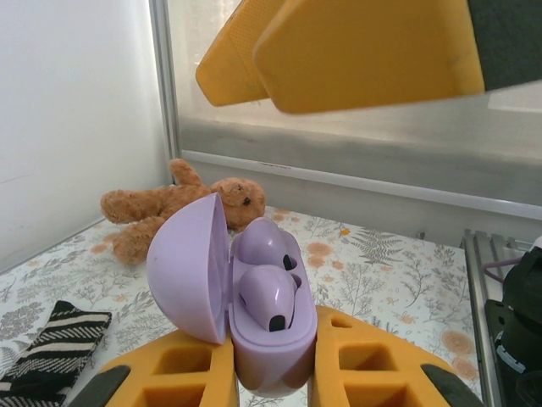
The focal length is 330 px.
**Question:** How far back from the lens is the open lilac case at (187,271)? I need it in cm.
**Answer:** 6.8

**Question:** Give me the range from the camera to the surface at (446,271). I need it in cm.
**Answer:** 57.1

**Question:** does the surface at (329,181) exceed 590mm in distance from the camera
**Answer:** yes

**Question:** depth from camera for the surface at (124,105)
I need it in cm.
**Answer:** 77.9

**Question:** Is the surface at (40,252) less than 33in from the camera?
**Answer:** yes

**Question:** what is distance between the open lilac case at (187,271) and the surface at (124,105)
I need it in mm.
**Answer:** 817

